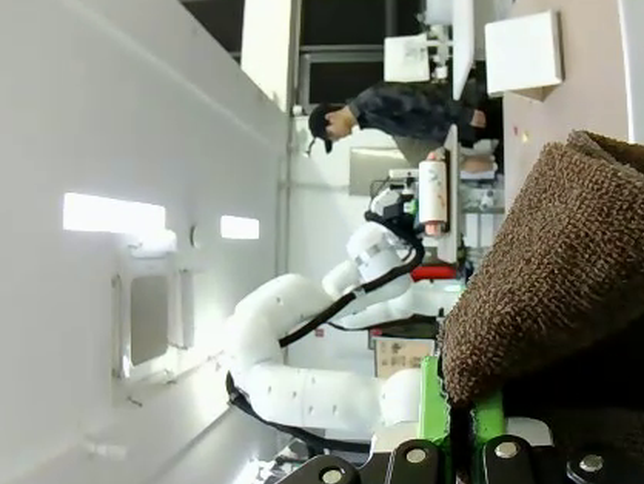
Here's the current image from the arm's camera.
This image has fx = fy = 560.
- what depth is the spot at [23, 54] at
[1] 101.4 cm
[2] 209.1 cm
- 2
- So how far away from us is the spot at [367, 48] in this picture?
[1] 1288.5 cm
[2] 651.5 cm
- 2
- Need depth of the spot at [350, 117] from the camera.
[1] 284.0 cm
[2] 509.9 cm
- 1
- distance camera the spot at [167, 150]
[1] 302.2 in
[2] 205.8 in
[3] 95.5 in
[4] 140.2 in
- 4
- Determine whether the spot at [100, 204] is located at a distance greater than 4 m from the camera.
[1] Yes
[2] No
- 2
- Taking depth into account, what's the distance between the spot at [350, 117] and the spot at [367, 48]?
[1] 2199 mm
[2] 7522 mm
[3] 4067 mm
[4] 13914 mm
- 3
